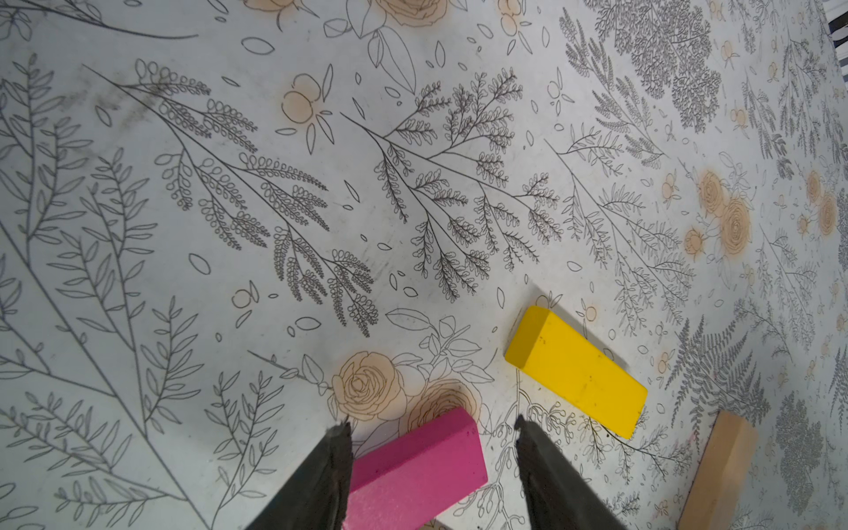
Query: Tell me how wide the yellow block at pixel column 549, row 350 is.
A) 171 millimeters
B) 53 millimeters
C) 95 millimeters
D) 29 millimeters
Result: D)
